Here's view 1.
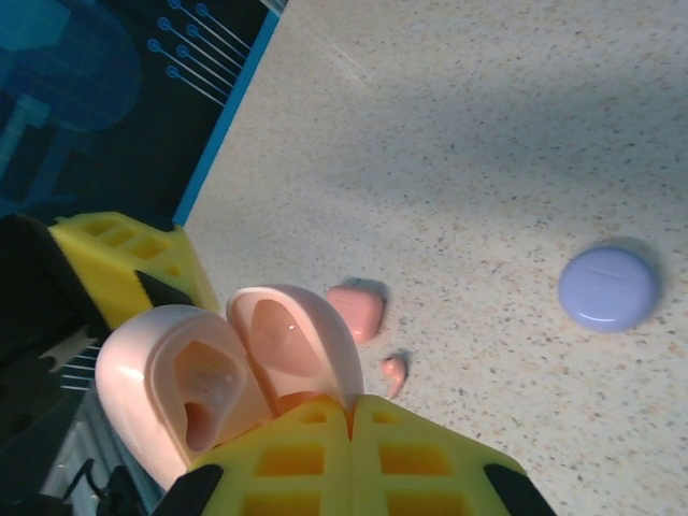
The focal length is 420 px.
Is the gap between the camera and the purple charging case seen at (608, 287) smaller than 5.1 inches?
no

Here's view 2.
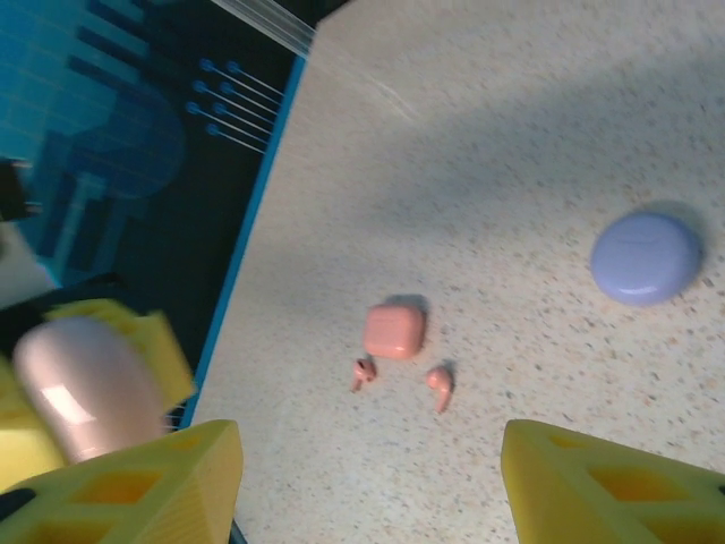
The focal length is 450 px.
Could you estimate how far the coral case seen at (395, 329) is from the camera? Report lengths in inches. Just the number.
13.8

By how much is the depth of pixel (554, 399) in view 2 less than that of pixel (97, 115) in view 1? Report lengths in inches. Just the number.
14.2

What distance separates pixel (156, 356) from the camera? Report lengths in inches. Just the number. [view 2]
5.4

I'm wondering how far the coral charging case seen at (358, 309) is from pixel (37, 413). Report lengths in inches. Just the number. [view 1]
9.1

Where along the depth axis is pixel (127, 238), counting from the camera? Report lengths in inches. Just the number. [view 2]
26.9

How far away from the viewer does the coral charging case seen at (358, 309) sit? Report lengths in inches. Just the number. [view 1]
13.5

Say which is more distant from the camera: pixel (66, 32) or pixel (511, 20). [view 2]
pixel (66, 32)

